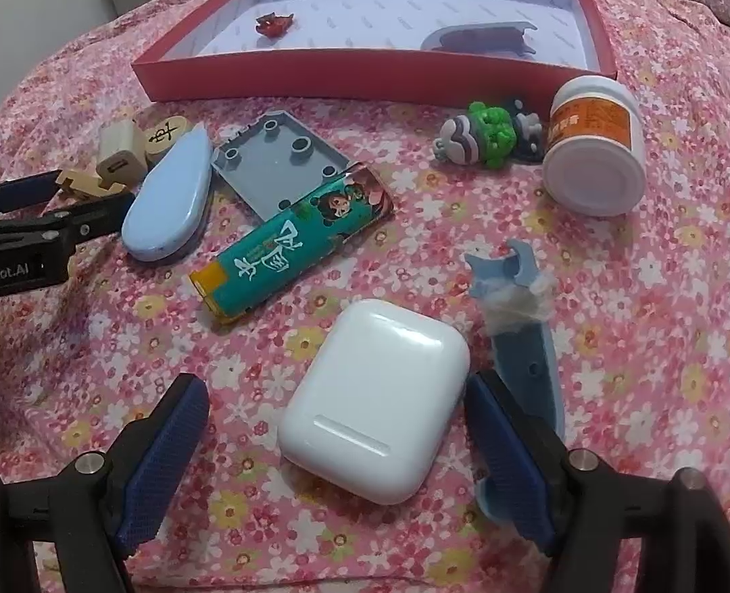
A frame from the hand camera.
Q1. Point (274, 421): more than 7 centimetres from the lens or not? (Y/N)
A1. Y

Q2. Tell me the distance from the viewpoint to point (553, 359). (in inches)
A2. around 4.0 inches

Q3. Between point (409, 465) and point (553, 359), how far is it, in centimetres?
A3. around 4.7 centimetres

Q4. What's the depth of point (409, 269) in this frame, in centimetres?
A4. around 14.7 centimetres

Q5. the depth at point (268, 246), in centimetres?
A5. around 14.4 centimetres

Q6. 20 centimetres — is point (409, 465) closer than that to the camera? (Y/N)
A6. Y

